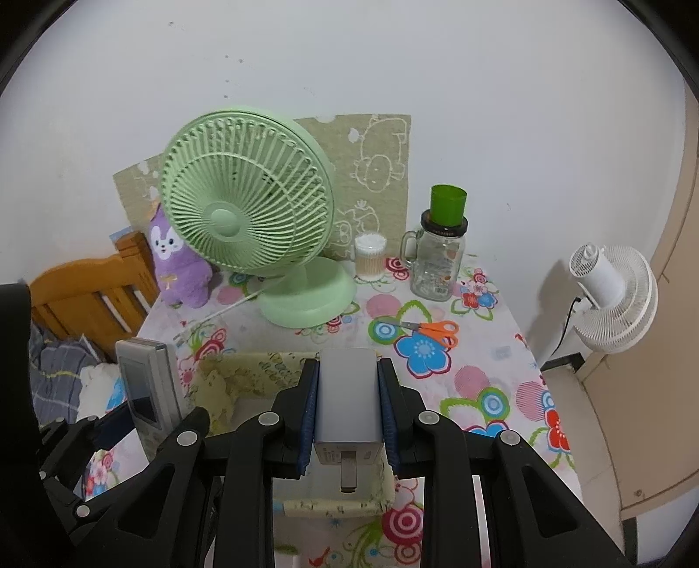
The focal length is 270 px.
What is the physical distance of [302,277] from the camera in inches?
17.29

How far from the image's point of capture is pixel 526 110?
331 millimetres

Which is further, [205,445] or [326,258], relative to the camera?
[326,258]

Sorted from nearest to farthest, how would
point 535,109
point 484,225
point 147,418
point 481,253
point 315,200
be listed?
point 147,418
point 315,200
point 535,109
point 484,225
point 481,253

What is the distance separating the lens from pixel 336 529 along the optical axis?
206mm

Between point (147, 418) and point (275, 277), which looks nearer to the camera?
point (147, 418)

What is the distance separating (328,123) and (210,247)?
0.273m

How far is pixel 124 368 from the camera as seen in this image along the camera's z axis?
11.4 cm

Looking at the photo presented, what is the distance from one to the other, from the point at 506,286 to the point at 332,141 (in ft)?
1.850

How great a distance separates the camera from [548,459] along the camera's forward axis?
0.736ft

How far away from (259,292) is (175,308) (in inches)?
7.80

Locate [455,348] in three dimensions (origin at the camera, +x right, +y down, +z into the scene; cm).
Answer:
(15.9, 7.2, 37.2)

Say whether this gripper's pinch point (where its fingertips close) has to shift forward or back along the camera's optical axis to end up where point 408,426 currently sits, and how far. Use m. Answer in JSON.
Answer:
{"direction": "back", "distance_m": 0.059}

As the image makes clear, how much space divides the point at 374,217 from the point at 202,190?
33.7 cm

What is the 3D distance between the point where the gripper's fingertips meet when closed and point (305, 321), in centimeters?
29.9

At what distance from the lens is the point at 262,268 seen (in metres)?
0.310

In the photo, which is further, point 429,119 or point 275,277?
point 275,277

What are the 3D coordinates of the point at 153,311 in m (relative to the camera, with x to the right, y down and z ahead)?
(-0.420, 0.026, 0.470)

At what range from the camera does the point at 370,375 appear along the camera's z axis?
4.28 inches

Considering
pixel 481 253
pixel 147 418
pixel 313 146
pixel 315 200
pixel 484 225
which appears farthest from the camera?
pixel 481 253

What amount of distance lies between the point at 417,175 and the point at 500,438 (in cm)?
47.0

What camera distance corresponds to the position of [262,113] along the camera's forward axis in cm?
18.7

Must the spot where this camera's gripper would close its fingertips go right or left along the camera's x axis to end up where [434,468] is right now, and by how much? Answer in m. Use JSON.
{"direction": "right", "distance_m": 0.020}

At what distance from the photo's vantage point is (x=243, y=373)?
280 millimetres

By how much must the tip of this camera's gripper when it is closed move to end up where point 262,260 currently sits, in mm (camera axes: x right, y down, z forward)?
(-98, -80, 164)

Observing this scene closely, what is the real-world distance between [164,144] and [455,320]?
0.606m

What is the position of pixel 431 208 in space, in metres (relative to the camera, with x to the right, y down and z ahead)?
(0.120, -0.130, 0.357)
